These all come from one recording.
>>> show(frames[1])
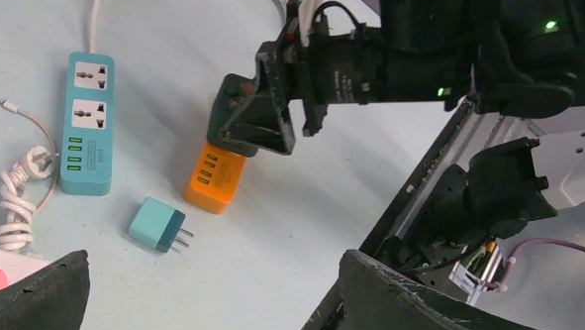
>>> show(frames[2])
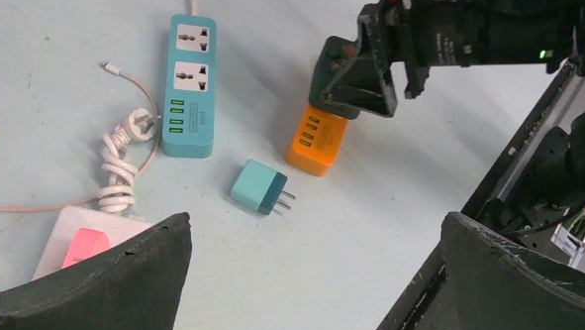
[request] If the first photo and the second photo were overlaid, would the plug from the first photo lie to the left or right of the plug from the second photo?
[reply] Left
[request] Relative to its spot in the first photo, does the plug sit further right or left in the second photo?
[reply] Right
